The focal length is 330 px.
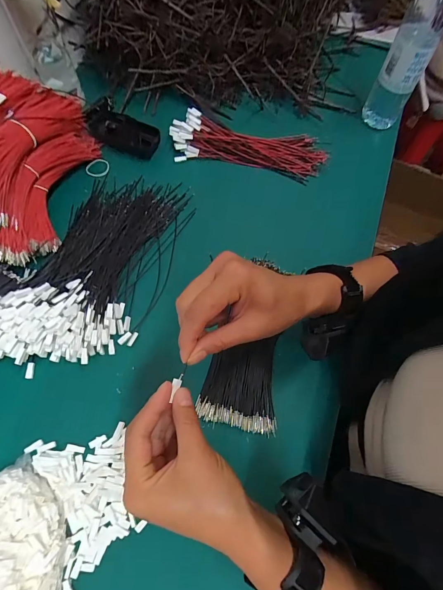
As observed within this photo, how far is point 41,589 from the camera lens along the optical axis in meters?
0.287

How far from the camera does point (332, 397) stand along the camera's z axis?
0.392 metres

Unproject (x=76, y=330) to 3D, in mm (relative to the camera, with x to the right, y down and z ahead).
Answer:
(-174, 47, 404)

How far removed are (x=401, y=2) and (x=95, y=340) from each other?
104.0cm

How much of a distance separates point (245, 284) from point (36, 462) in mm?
314

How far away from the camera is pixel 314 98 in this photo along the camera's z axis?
64.8cm

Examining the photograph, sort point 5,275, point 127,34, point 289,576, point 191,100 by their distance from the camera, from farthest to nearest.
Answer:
point 191,100
point 127,34
point 5,275
point 289,576

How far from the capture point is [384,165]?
2.088ft

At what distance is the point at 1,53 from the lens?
542 mm

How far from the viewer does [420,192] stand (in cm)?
128.8

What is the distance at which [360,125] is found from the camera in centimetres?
64.9

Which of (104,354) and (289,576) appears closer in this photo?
(289,576)

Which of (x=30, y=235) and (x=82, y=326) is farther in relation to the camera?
(x=30, y=235)

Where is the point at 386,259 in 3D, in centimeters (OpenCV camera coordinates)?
(19.4, -3.8, 37.7)

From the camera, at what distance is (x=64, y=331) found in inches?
15.65

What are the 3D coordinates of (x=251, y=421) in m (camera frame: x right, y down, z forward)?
(0.036, 0.154, 0.373)

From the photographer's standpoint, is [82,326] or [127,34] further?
[127,34]

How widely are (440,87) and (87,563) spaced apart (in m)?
1.532

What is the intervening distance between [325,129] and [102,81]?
0.395 m

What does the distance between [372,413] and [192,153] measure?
19.08 inches

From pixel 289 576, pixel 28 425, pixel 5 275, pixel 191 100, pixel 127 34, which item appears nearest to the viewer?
pixel 289 576

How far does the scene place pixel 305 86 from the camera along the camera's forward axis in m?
0.643

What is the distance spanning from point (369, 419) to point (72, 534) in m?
0.359
